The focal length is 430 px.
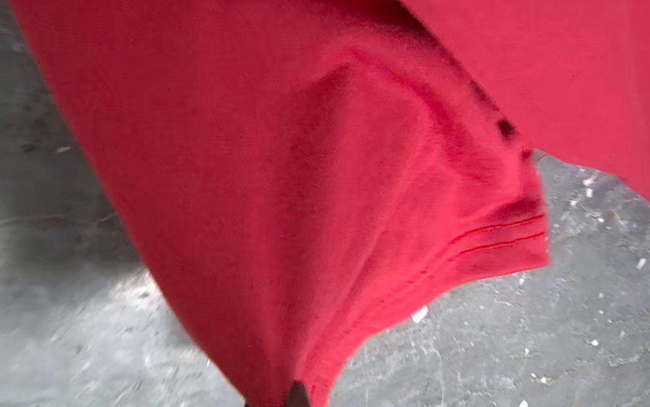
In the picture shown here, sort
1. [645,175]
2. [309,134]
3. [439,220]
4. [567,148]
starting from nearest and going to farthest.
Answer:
[309,134] → [439,220] → [567,148] → [645,175]

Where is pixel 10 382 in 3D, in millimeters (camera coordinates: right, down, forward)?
(-80, 42, 102)

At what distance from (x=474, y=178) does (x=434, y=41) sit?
4.9 centimetres

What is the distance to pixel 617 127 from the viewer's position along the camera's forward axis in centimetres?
18.1

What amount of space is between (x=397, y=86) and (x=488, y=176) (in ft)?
0.170

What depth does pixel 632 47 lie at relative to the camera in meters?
0.163

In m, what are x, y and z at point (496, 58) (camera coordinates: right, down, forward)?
(0.049, -0.040, 0.129)

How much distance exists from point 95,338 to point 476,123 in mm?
122

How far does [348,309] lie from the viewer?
14.1 cm

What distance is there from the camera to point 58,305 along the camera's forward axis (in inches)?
4.01

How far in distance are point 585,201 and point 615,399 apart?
0.164 metres

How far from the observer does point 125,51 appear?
8.7 cm

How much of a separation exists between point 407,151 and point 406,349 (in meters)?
0.087

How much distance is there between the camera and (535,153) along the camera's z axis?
170 millimetres

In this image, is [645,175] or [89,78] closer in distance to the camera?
[89,78]

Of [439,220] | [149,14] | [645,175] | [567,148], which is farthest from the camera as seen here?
[645,175]

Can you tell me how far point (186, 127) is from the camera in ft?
0.318

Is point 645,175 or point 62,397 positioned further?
point 645,175

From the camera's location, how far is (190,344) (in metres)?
0.126

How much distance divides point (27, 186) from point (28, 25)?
0.108 ft

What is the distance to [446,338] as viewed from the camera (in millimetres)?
188

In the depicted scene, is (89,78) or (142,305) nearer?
(89,78)

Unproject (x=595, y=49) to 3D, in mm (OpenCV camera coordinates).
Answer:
(87, -47, 148)
